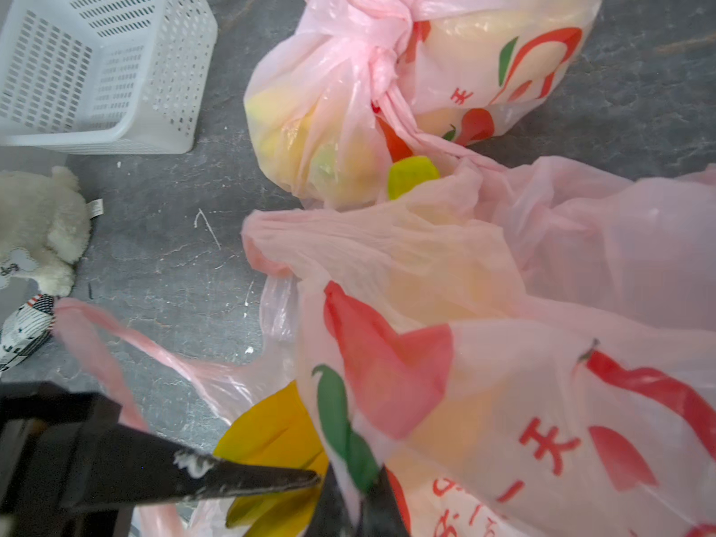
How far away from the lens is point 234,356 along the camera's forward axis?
1.164 feet

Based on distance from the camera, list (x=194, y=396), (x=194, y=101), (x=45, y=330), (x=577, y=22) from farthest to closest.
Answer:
1. (x=45, y=330)
2. (x=194, y=101)
3. (x=194, y=396)
4. (x=577, y=22)

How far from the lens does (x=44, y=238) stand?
43.1cm

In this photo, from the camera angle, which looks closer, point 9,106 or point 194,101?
point 194,101

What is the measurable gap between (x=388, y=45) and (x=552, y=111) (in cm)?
18.5

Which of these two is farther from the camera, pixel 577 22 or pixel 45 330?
pixel 45 330

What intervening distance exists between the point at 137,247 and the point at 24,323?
7.75 inches

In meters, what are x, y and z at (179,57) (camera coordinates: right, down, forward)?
(-0.221, -0.243, 0.374)

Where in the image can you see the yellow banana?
(273, 436)

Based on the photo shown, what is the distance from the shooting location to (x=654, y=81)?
0.828 feet

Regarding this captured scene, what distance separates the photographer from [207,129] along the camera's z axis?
1.380 feet

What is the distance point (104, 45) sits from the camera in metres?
0.524

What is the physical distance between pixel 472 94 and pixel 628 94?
0.172 metres

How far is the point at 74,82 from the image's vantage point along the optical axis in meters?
0.510

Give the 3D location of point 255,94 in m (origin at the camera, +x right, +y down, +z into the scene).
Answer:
(-0.085, -0.134, 0.250)

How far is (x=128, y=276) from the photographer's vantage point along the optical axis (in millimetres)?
434

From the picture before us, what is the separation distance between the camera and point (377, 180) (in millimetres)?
239

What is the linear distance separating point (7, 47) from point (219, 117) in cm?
34.6
